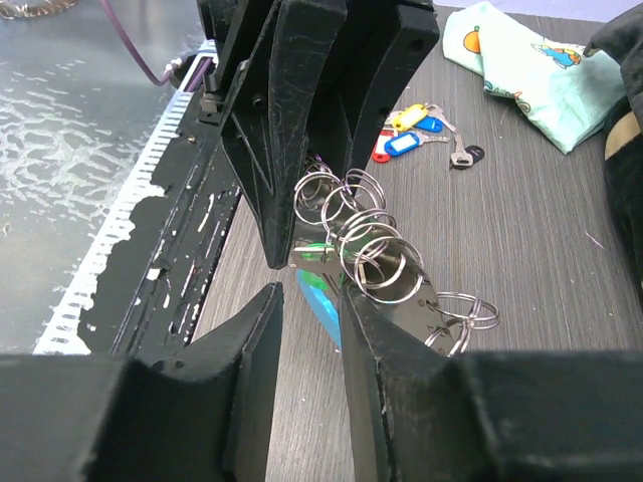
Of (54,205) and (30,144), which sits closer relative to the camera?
(54,205)

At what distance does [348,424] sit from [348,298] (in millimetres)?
228

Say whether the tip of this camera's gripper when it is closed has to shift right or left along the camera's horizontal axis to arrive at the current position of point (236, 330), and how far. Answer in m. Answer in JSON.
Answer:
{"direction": "left", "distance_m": 0.017}

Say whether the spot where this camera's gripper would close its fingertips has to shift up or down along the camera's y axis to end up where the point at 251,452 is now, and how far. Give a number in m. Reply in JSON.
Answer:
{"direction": "down", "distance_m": 0.024}

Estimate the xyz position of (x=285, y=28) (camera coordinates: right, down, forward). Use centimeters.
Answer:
(-1.1, -7.6, 13.7)

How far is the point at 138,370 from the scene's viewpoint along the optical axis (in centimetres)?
3.8

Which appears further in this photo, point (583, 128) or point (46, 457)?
point (583, 128)

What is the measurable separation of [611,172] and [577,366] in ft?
1.614

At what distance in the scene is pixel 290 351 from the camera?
34.4 cm

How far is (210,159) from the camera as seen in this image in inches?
17.97

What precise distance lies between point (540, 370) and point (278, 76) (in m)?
0.143

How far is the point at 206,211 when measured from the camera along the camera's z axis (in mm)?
418

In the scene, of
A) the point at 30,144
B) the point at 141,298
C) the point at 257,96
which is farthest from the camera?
the point at 30,144

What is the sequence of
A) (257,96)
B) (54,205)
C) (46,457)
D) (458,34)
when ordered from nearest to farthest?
(46,457), (257,96), (54,205), (458,34)

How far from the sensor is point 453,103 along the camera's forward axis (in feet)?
1.683

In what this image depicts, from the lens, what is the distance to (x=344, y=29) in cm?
16.1

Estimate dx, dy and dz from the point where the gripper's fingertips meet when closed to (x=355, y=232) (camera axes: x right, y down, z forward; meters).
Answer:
(0.017, -0.023, -0.003)

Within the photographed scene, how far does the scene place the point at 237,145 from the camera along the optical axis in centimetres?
21.0

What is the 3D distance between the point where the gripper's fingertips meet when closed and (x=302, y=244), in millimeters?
38

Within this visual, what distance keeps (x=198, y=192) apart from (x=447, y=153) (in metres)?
0.292

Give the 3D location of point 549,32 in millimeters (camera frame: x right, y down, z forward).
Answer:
(358, -327, 599)

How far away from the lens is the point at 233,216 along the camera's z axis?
1.370 ft

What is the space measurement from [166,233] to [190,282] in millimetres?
64

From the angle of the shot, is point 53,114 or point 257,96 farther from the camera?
point 53,114

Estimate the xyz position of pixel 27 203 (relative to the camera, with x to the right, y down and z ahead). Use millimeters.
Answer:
(-310, -45, 419)

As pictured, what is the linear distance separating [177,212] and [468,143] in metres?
0.349

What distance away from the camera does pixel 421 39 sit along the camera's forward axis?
0.157 m
